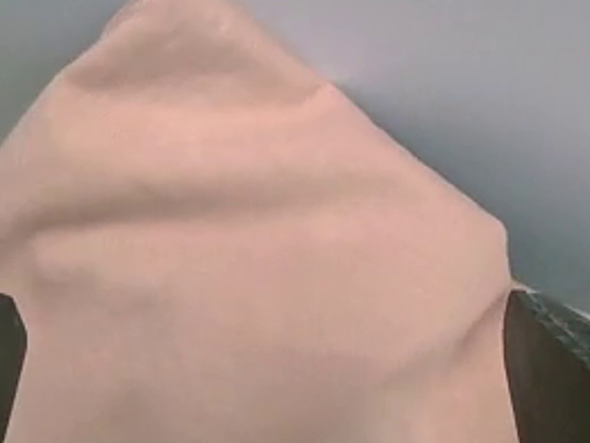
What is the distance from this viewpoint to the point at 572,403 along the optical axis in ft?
0.385

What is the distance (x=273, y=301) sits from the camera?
22.7 cm

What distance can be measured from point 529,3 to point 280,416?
0.113 m

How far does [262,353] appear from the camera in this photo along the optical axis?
0.223 meters

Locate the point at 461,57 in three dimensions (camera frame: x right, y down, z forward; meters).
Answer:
(0.037, -0.037, 0.199)

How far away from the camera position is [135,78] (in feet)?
0.730

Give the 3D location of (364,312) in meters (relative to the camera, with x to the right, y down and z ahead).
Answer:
(0.018, 0.023, 0.227)

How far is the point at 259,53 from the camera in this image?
220mm

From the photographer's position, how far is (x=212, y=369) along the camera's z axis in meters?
0.222

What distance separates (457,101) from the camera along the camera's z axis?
21.2 cm

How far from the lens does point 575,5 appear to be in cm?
17.9

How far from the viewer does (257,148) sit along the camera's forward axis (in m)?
0.229

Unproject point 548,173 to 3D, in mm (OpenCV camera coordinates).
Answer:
(66, -12, 231)

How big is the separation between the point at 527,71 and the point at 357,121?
0.162 feet
